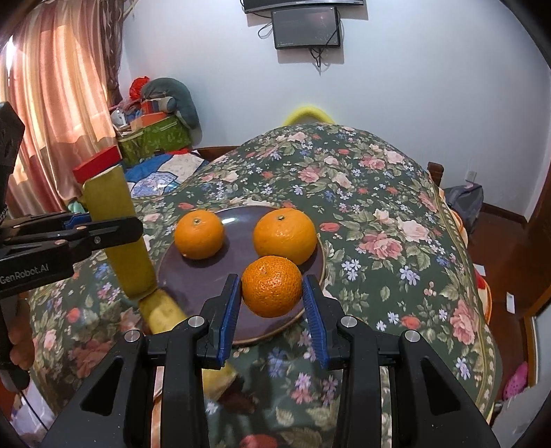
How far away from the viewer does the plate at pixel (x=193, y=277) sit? Close to 9.4 in.
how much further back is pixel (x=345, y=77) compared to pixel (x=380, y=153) It's 22.3 in farther away.
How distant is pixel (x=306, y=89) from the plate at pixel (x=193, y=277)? Approximately 53.2 in.
